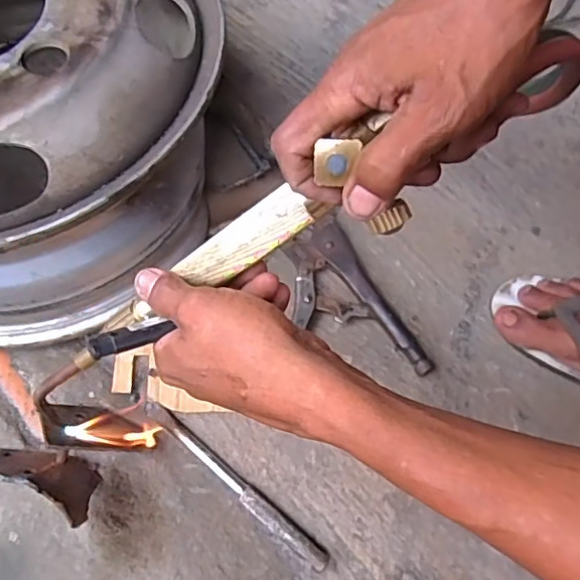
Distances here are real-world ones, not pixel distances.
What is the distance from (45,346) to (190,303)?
0.310m

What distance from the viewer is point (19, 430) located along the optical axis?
0.510m

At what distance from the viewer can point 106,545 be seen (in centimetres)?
46.5

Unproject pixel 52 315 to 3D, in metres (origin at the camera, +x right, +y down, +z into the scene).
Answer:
(-0.223, 0.024, 0.532)

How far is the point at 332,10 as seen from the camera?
0.791m

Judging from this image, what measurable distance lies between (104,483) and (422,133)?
393 millimetres

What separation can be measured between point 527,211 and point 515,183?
1.52 inches

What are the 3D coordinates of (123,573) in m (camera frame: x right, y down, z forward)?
(-0.134, 0.226, 0.457)

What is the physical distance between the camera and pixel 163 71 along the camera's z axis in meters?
0.469

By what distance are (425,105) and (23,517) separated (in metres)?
0.445

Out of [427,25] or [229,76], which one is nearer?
[427,25]

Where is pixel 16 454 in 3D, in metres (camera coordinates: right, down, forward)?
(-0.239, 0.143, 0.491)

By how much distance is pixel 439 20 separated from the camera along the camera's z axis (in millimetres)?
255

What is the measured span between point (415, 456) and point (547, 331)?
13.01 inches

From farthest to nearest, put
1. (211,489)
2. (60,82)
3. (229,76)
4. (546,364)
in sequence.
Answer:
(229,76)
(546,364)
(211,489)
(60,82)

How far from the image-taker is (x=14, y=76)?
0.429m

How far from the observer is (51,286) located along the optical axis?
0.504 meters

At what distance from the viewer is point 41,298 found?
0.508 meters

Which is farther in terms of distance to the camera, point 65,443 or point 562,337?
point 562,337

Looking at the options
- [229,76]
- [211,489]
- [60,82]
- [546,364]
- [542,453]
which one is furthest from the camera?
[229,76]

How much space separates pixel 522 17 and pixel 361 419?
18.4 cm

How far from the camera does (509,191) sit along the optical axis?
26.65 inches

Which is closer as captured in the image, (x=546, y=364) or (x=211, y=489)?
(x=211, y=489)
